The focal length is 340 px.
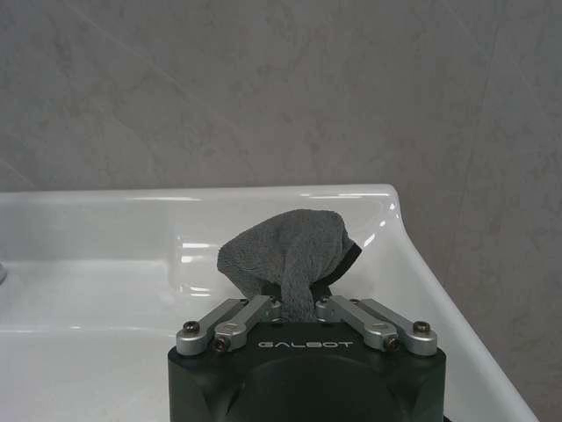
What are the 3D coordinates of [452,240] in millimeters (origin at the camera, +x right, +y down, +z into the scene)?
(197, 30, 381)

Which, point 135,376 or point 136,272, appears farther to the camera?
point 136,272

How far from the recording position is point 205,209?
33.4 centimetres

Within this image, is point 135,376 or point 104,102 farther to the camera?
point 104,102

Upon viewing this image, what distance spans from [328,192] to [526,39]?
21.6cm

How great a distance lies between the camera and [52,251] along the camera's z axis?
34.7 centimetres

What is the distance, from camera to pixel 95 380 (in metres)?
0.254

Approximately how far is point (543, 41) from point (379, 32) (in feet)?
0.475

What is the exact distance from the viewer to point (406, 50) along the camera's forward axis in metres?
0.299

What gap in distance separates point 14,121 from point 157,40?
160 millimetres

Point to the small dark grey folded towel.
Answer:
(284,250)

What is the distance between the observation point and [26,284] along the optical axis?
322mm

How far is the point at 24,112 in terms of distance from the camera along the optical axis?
31.7cm

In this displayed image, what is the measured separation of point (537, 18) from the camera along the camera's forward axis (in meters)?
0.290

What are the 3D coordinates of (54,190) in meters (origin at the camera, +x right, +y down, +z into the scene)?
(-0.229, -0.023, 0.350)

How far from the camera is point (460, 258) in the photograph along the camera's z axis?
39.2cm

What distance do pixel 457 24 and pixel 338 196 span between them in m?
0.179
